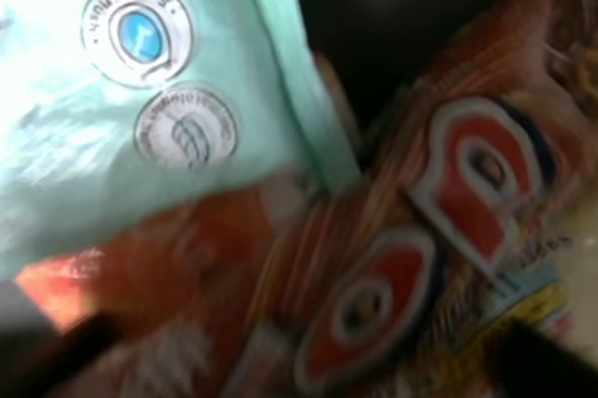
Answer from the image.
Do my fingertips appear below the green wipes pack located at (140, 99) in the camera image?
Yes
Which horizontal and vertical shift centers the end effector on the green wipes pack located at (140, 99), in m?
Left by 0.021 metres, up by 0.052 metres
